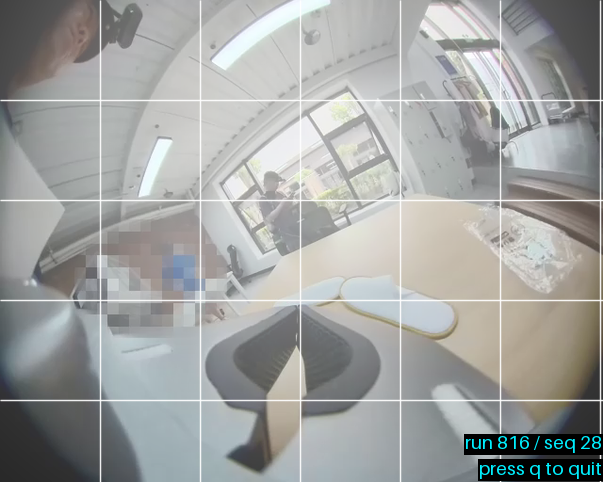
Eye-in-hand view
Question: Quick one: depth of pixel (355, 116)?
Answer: About 6.6 feet

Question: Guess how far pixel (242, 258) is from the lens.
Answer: About 11.5 feet

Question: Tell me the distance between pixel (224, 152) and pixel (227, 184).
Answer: About 2.9 feet

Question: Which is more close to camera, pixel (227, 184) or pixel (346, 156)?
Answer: Pixel (346, 156)

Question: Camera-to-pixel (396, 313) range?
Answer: About 0.7 feet

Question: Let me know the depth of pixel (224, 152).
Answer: About 8.2 feet

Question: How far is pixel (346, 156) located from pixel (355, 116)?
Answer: About 2.6 feet

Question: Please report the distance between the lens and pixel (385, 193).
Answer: About 7.8 feet

